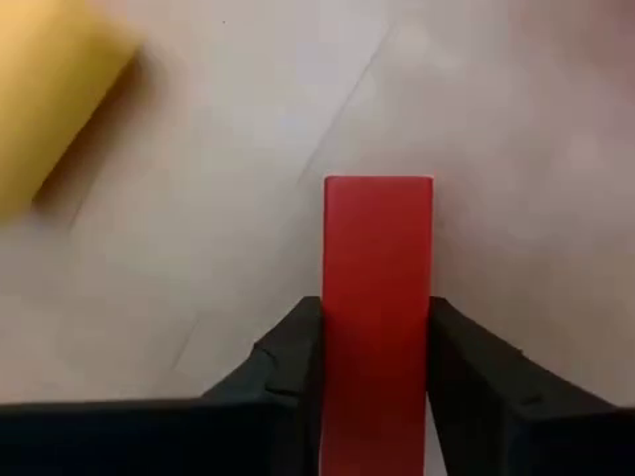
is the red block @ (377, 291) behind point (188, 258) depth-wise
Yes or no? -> No
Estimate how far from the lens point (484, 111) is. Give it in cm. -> Its depth is about 10.7 centimetres.
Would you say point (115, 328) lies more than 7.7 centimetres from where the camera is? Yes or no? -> Yes
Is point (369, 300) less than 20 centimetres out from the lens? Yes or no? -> Yes
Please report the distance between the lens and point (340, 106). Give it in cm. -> About 11.4 centimetres.
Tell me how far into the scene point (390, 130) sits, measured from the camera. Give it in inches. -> Approximately 4.4 inches.
